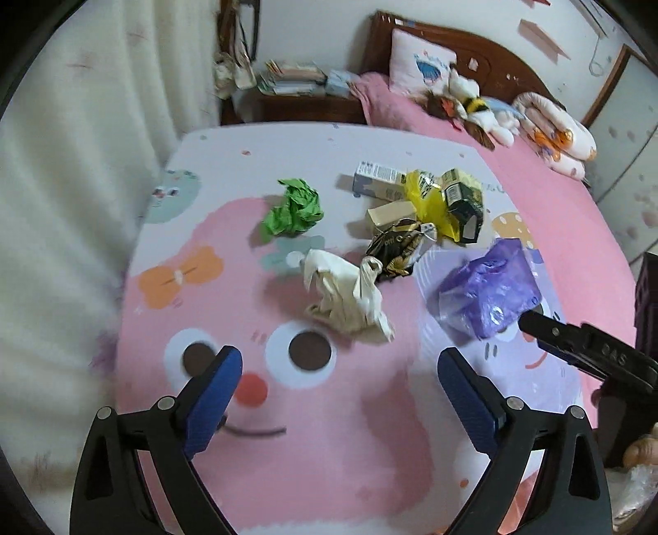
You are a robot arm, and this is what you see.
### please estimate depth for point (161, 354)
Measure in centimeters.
Around 20.8 cm.

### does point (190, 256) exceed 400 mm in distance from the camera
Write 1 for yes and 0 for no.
0

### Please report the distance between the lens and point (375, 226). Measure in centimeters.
I'd say 28.8 cm.

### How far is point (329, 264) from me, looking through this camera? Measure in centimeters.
20.8 cm from the camera.

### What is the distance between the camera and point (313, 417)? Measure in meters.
0.208 m or so.

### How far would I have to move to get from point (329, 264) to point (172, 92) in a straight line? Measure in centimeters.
Around 61.3 cm, point to point.

